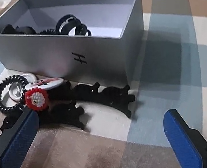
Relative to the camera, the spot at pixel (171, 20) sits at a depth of 22.4 centimeters.
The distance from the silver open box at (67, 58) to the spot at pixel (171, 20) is 15.5 centimeters.
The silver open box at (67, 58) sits 16.3 centimeters from the camera.
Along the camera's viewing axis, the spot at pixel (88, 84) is 18.9 centimeters out.
